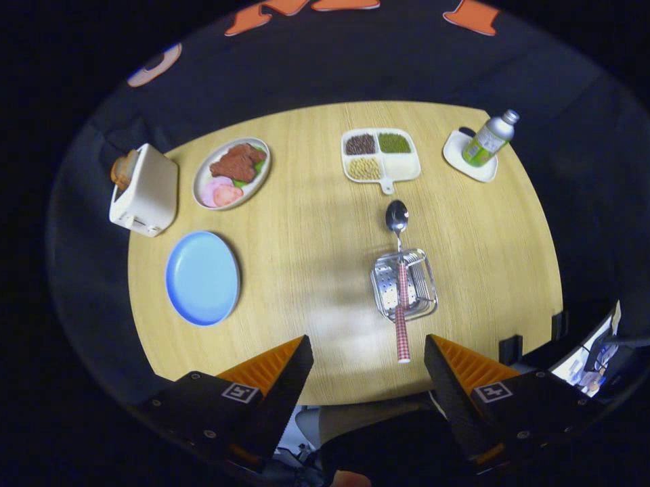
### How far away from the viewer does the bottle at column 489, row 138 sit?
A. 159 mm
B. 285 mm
B

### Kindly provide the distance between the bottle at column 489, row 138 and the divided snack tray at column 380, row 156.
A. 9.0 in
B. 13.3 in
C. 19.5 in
A

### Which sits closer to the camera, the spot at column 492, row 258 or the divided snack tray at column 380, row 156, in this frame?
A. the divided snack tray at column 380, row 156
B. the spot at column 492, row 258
B

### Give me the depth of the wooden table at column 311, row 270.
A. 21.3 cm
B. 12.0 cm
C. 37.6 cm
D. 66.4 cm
C

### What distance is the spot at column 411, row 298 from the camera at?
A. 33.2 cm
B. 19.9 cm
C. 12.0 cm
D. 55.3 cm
A

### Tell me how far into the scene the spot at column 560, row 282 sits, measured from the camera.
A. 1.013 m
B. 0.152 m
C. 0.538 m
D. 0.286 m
D

